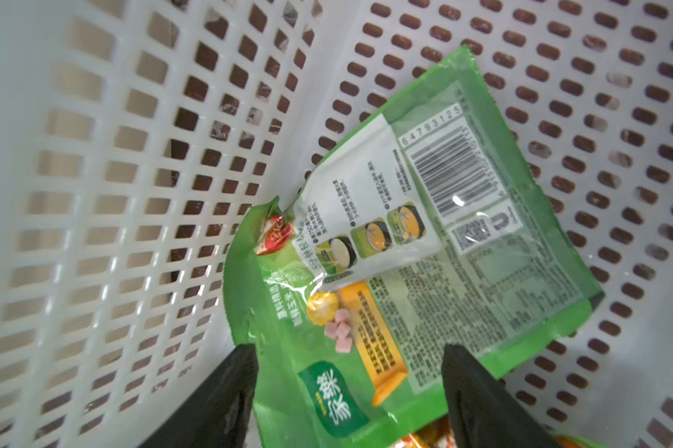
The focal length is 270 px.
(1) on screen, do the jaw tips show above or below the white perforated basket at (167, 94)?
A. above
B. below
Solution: B. below
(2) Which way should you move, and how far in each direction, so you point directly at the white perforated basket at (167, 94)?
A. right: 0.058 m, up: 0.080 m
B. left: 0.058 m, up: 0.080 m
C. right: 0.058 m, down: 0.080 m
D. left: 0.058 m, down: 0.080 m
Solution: B. left: 0.058 m, up: 0.080 m
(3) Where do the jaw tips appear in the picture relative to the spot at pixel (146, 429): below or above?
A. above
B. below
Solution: A. above
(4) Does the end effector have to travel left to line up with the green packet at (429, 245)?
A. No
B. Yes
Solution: A. No
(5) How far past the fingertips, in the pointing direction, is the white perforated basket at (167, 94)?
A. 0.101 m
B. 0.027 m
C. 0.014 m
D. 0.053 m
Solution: B. 0.027 m
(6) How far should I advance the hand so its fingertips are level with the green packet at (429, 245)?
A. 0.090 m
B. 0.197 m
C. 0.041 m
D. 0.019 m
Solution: C. 0.041 m
